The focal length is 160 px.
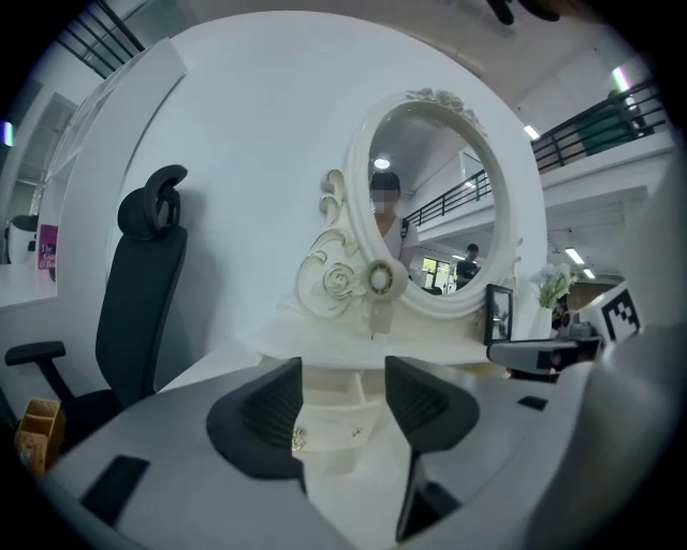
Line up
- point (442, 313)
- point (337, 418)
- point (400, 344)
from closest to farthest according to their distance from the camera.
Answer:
point (337, 418)
point (400, 344)
point (442, 313)

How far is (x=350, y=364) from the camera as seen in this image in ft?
0.677

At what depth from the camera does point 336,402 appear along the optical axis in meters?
0.226

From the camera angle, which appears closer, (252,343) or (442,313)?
(252,343)

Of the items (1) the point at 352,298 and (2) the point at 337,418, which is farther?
(1) the point at 352,298

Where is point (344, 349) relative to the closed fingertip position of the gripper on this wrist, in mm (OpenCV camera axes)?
(-7, 63, 135)

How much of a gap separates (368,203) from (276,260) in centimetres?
24.3

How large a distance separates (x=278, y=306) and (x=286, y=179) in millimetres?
301

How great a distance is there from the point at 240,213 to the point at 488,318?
68.2 cm

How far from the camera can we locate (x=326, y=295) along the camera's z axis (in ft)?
1.085

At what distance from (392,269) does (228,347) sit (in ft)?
1.273

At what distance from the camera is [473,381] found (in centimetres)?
4.7

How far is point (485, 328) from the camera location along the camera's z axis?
0.326m

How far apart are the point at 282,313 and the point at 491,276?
0.552 metres

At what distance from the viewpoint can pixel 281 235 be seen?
1.179ft

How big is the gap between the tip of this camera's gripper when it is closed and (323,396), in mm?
183

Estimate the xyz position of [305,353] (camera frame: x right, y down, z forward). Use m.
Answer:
(-0.053, 0.108, 0.210)

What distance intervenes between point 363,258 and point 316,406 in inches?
11.14

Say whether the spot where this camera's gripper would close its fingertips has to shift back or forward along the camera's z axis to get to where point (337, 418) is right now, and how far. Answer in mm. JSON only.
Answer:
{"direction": "forward", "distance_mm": 85}

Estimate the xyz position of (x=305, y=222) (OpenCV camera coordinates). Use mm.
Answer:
(-88, -125, 361)

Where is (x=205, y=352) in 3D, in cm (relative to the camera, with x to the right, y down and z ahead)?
(-40.0, 22.2, 36.0)

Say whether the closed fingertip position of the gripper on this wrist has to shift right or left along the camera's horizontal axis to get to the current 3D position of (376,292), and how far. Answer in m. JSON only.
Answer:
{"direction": "right", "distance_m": 0.049}

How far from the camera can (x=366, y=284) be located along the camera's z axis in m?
0.292

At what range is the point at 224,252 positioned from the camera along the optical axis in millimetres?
354

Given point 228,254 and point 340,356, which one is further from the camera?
point 228,254

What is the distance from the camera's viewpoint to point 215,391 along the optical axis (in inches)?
1.71

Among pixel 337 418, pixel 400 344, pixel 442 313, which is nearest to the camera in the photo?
pixel 337 418
